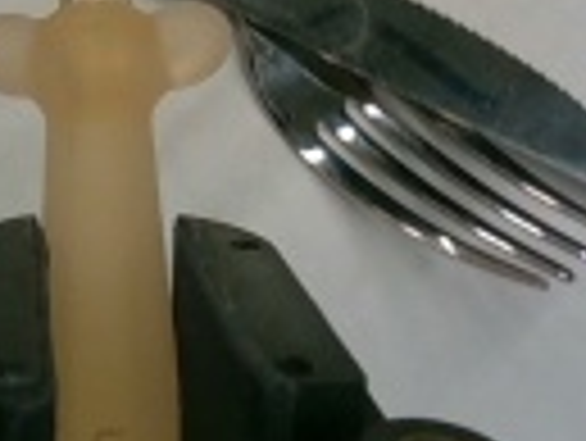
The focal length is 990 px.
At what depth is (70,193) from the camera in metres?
0.084

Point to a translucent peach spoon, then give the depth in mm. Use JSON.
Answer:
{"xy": [106, 438], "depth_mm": 83}

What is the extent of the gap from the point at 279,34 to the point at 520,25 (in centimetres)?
4.5

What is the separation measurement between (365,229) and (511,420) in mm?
37

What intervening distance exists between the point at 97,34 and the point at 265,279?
0.026 m

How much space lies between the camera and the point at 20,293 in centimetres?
8.1

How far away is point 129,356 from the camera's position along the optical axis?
3.33 inches

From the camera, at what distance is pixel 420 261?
0.168m

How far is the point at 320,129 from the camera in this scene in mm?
165

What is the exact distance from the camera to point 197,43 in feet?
0.302

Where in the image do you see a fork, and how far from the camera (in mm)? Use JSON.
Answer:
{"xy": [429, 175], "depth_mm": 168}

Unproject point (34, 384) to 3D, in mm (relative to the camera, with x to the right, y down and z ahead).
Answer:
(-19, 12, 69)

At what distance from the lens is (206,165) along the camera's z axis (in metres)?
0.159

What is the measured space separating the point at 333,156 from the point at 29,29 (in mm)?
88

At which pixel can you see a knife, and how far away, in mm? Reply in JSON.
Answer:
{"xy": [402, 65], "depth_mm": 167}

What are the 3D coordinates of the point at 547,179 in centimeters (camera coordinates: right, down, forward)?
(3.9, -0.7, 17.5)

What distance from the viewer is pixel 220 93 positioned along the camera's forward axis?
0.163m
